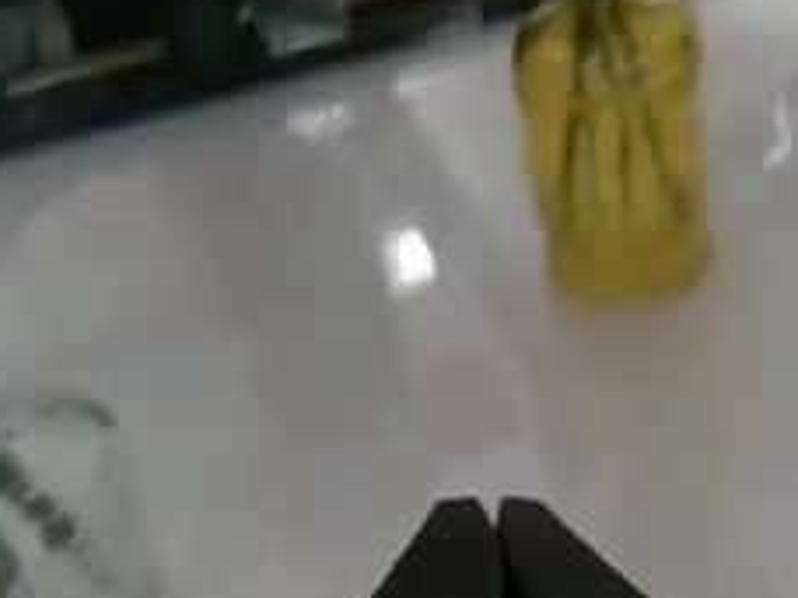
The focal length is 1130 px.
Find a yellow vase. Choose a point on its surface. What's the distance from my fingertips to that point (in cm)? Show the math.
Where the fingertips would meet: at (493, 554), depth ≈ 10.9 cm
Yellow vase: at (607, 40), depth ≈ 37.9 cm
Forward = object depth − fingertip depth = 37.9 − 10.9 = 27.0 cm
Right of the fingertips ≈ 6.5 cm
Down from the fingertips ≈ -12.7 cm
Total distance = √(forward² + right² + down²) = √(27.0² + 6.5² + (-12.7)²) = 30.5 cm
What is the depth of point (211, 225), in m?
0.543
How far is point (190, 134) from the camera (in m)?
0.647
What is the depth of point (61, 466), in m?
0.262
